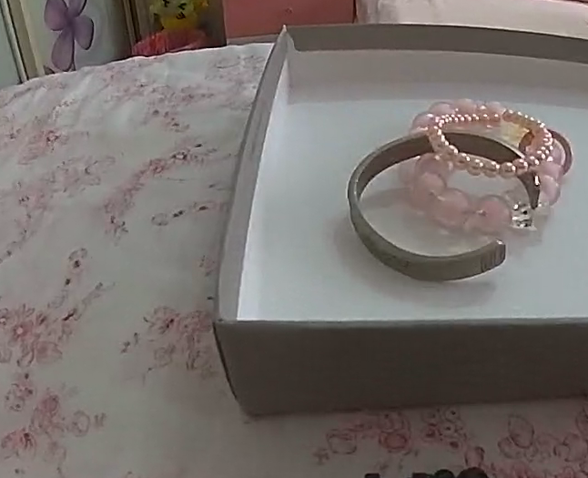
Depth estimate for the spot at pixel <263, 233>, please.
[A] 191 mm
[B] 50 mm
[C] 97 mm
[A] 191 mm
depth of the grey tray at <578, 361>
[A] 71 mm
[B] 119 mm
[B] 119 mm
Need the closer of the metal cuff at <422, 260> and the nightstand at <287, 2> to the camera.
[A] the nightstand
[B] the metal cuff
[B] the metal cuff
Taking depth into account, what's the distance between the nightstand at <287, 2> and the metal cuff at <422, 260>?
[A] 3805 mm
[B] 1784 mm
[B] 1784 mm
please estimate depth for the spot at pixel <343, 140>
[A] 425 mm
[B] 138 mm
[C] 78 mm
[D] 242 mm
[D] 242 mm
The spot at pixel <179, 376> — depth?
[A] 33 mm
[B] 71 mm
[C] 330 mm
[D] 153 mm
[D] 153 mm
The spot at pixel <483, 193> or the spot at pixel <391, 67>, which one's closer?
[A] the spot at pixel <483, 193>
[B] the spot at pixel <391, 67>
[A] the spot at pixel <483, 193>
